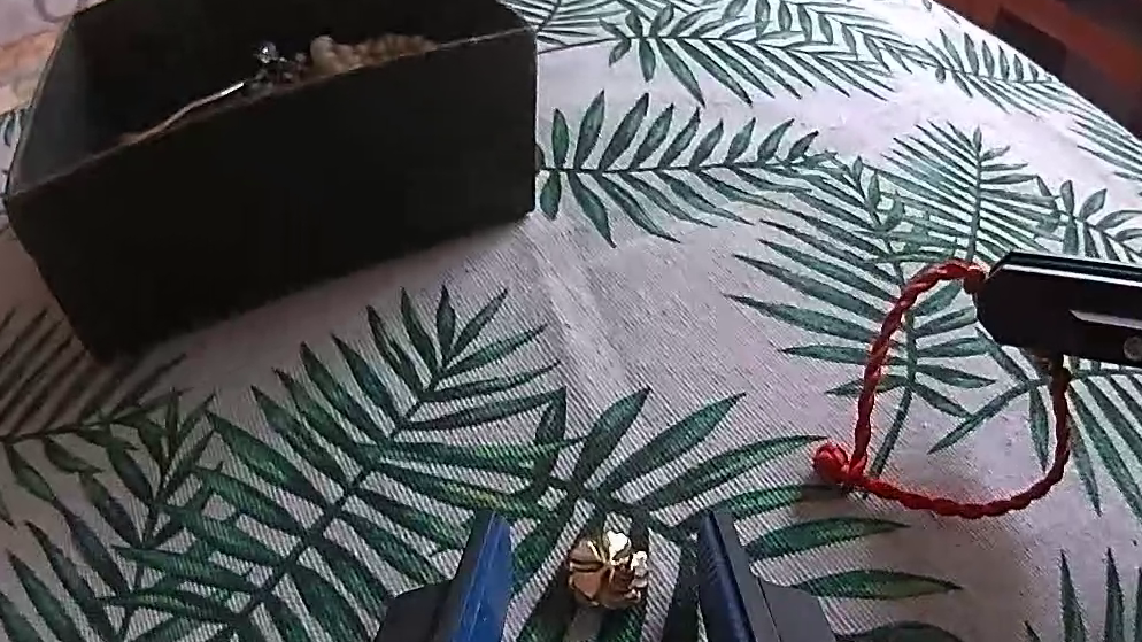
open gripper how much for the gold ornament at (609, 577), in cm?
Approximately 1.5 cm.
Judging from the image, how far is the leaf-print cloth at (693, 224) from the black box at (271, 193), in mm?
Approximately 113 mm.
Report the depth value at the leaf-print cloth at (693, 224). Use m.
Approximately 0.196 m.
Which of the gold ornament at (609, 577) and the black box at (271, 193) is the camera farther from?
The black box.
